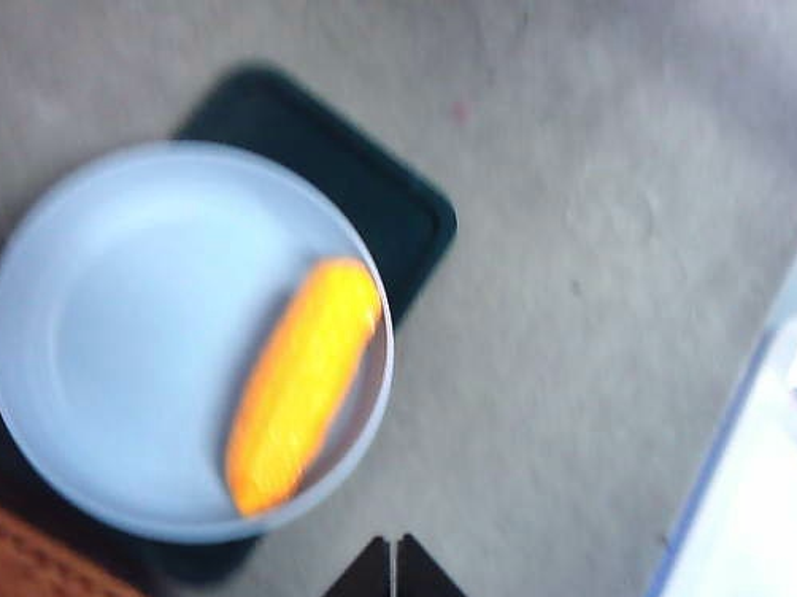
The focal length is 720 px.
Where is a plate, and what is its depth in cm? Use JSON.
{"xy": [115, 334], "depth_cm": 39.1}
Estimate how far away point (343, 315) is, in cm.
38.4
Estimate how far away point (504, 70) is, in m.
0.489
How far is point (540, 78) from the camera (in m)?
0.495
